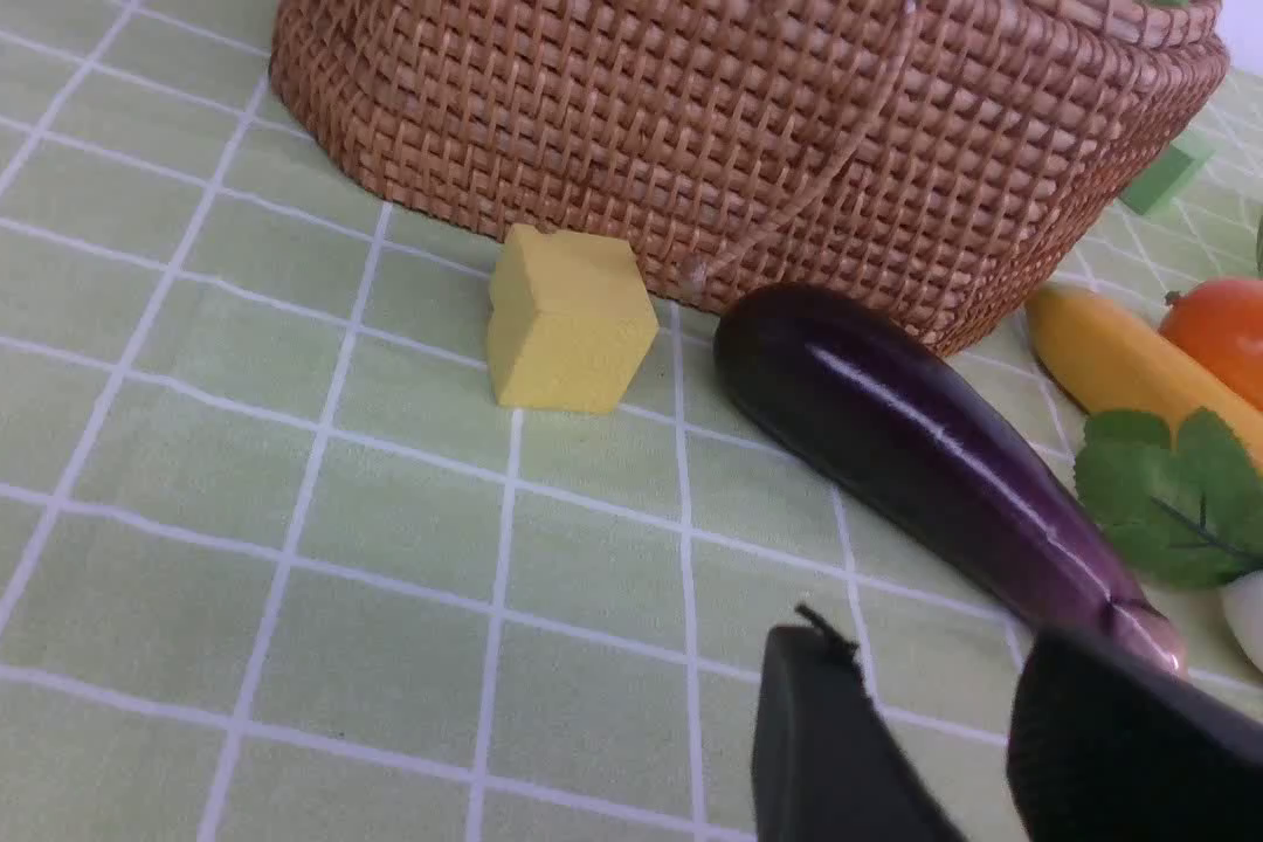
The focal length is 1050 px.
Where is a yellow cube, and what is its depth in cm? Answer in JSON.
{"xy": [574, 325], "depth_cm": 26.7}
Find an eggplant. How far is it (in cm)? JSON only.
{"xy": [860, 401], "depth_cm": 28.5}
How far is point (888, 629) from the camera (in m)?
0.286
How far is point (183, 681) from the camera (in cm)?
20.3
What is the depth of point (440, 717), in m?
0.218
